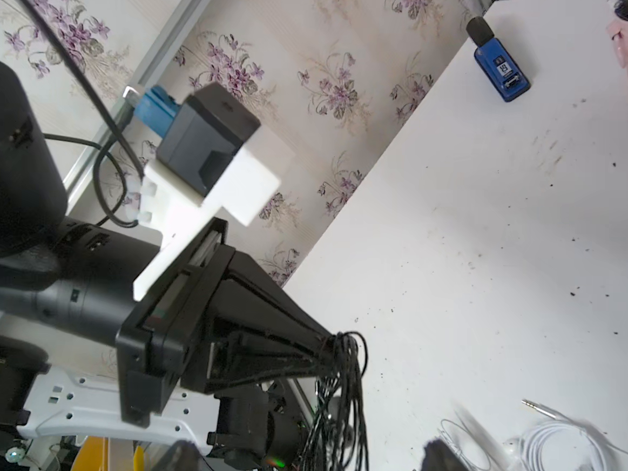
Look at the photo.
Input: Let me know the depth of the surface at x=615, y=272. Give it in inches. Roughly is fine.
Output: around 14 inches
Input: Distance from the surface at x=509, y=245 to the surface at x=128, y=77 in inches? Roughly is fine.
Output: around 22 inches
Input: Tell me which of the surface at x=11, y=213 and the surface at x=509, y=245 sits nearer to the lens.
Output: the surface at x=11, y=213
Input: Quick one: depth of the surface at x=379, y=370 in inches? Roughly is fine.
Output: around 19 inches
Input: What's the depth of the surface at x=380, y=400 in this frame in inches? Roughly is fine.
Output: around 18 inches
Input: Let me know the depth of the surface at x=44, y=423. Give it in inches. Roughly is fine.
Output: around 13 inches
